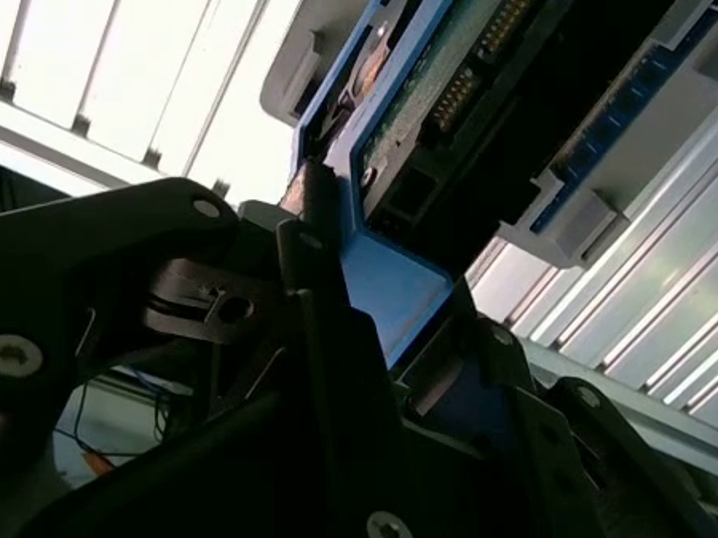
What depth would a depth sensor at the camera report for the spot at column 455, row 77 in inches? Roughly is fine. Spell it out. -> Five inches.
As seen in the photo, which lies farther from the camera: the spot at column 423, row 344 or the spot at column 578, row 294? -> The spot at column 578, row 294.
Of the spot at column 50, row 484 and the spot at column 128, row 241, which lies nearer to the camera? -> The spot at column 50, row 484.
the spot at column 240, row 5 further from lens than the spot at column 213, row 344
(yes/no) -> Yes.
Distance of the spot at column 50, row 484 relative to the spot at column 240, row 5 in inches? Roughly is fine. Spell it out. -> Eleven inches.
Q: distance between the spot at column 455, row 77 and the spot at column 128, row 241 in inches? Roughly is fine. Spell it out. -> Three inches.
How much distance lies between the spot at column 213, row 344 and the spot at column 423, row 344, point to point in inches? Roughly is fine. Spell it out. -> Two inches.
